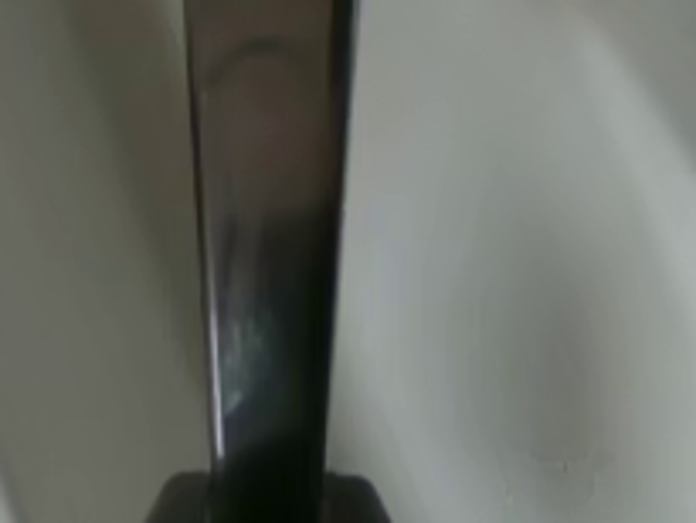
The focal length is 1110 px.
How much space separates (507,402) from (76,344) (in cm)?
6.4

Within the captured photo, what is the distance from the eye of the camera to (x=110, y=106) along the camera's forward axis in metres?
0.169

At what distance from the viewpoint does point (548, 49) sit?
163mm

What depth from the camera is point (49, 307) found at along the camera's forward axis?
0.496ft

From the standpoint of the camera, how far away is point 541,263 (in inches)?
6.54

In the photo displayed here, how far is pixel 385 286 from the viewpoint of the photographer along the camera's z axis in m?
0.169

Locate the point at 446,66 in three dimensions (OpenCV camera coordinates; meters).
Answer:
(0.015, -0.029, 0.165)

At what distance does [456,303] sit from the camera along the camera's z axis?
168 mm

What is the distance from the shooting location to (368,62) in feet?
0.545

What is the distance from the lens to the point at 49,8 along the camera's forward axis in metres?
0.165

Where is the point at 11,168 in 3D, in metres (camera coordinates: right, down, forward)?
(-0.047, -0.013, 0.151)

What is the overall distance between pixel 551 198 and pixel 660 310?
0.022 metres

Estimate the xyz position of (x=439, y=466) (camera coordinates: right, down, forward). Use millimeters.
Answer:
(13, 30, 171)

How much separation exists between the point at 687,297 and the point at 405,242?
0.041 meters

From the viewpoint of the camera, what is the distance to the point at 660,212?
162 millimetres
